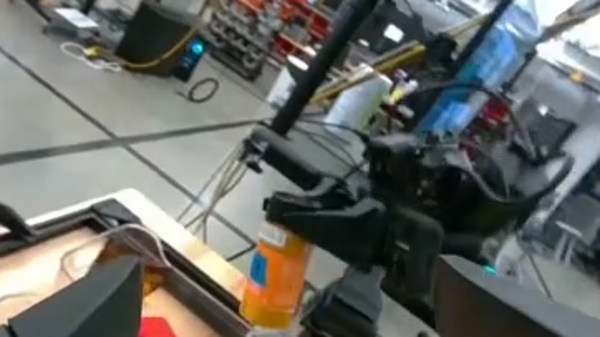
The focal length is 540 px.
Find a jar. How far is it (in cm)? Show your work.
Location: (274, 283)
Edge pixels: (249, 272), (303, 286)
Size in pixels = sqrt((303 - 249)^2 + (286 - 272)^2) = 56 px
Actual size ≈ 4.9 cm
Depth = focal length * actual size / size in pixels = 540 * 4.9 / 56 = 47.2 cm
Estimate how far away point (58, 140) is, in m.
3.031
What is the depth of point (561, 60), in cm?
488.1
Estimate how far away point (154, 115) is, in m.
4.191
